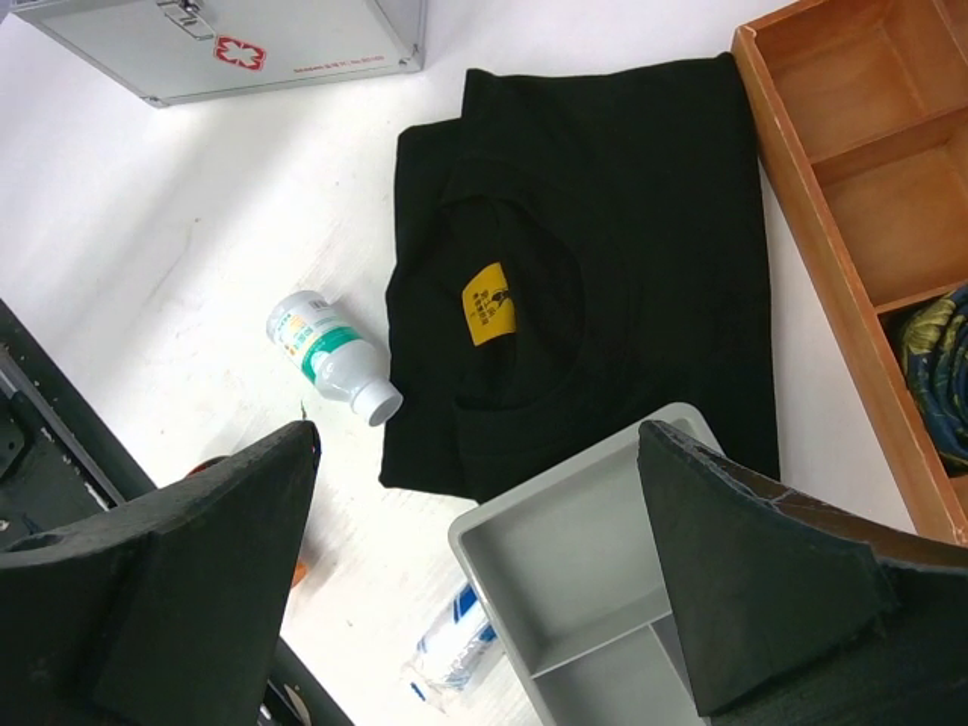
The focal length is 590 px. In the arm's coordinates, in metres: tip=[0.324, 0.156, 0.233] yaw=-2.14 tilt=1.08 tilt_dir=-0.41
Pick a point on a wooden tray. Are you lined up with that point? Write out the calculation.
Wooden tray: pixel (855, 82)
Going straight down, the gripper lands at: (573, 449)
Error right in the image ≈ 0.167 m
Error up in the image ≈ 0.211 m
Image right, in the arm's axes = (cos(yaw), sin(yaw)) = (cos(-2.14), sin(-2.14)) = (-0.539, -0.842)
Image up, in the arm's axes = (-sin(yaw), cos(yaw)) = (0.842, -0.539)
Move = error right · image right + error up · image up = 0.167 · (-0.539, -0.842) + 0.211 · (0.842, -0.539) = (0.088, -0.254) m
Goal = tip + move = (0.324, 0.156) + (0.088, -0.254) = (0.412, -0.098) m
Distance to move = √(0.088² + (-0.254)²) = 0.269 m
Lined up (within 0.02 m)? 0.269 ≥ 0.02, so no
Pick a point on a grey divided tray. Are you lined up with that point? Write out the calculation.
Grey divided tray: pixel (560, 558)
Going straight down, the gripper lands at: (573, 449)
Error right in the image ≈ -0.010 m
Error up in the image ≈ -0.061 m
Image right, in the arm's axes = (cos(yaw), sin(yaw)) = (cos(-2.14), sin(-2.14)) = (-0.539, -0.842)
Image up, in the arm's axes = (-sin(yaw), cos(yaw)) = (0.842, -0.539)
Move = error right · image right + error up · image up = -0.010 · (-0.539, -0.842) + (-0.061) · (0.842, -0.539) = (-0.046, 0.041) m
Goal = tip + move = (0.324, 0.156) + (-0.046, 0.041) = (0.278, 0.197) m
Distance to move = √((-0.046)² + 0.041²) = 0.062 m
Lined up (within 0.02 m)? 0.062 ≥ 0.02, so no
